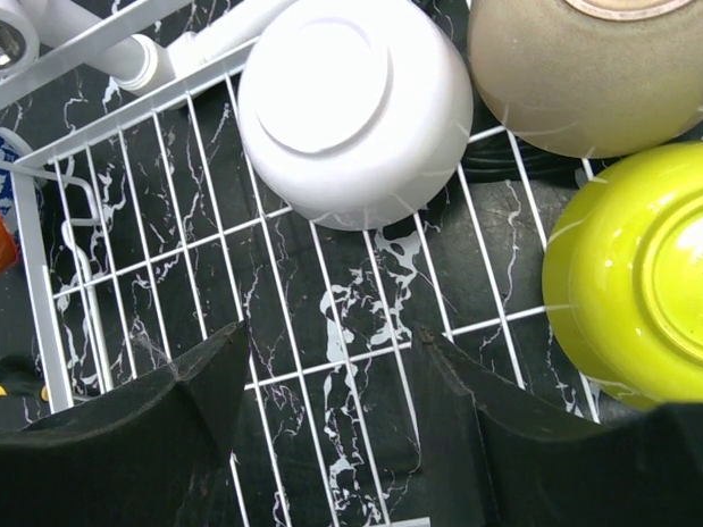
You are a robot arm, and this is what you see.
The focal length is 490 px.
Input: How far the fingers are from the yellow-green bowl near (x=686, y=275) in mm?
Output: 117
Input: How far away does the dish rack near (x=72, y=184) sit from the point where this was shot in mm?
Output: 365
